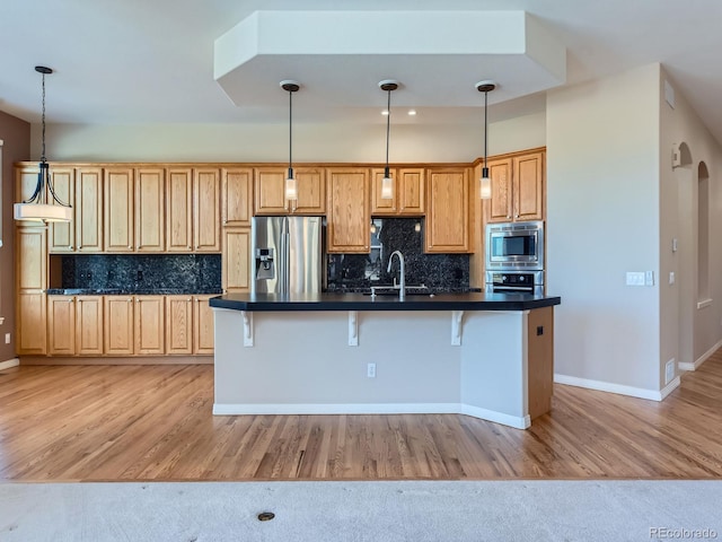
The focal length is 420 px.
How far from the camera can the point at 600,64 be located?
12.0ft

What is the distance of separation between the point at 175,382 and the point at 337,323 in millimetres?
2095

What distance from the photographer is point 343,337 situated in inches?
132

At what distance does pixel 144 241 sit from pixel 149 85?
6.04 ft

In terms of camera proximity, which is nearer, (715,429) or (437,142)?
(715,429)

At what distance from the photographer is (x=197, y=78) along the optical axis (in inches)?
158

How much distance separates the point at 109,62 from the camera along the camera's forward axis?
145 inches

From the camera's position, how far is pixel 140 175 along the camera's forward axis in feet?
16.7

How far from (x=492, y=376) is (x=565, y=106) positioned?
9.31 ft

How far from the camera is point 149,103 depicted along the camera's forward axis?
4.66 m

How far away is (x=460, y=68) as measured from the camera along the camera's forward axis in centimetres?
303

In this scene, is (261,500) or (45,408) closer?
(261,500)

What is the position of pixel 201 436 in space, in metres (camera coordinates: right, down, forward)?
(-1.11, 1.15, 2.91)

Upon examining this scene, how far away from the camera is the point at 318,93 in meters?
3.51

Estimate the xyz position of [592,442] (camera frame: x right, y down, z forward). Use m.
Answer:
(1.54, 1.14, 2.79)

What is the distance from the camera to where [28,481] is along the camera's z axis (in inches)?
90.2

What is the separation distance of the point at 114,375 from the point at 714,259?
759cm

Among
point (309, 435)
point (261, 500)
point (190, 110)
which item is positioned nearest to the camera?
point (261, 500)

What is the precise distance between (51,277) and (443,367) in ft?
15.8

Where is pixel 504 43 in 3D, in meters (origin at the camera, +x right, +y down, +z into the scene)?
(0.98, -1.55, 2.86)

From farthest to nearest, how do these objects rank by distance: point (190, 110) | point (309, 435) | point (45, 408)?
1. point (190, 110)
2. point (45, 408)
3. point (309, 435)

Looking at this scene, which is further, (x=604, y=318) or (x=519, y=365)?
(x=604, y=318)

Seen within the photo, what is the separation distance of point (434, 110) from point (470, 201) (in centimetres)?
117
